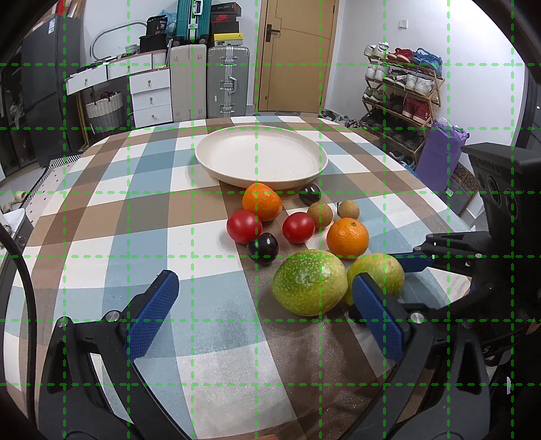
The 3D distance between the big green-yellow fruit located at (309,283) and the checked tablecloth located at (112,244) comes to 215 mm.
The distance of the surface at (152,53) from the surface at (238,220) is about 1868 mm.
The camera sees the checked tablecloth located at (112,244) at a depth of 191 mm.
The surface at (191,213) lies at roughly 245 mm from the camera.
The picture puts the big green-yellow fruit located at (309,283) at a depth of 132 mm.
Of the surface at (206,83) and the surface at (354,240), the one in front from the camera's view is the surface at (354,240).
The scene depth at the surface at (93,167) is 316 mm.
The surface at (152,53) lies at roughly 1148 mm from the camera.
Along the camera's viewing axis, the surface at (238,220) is 203 mm out.
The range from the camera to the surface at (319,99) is 2452 mm.
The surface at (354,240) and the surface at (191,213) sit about 189 mm from each other.
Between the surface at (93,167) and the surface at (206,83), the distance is 1583 mm.
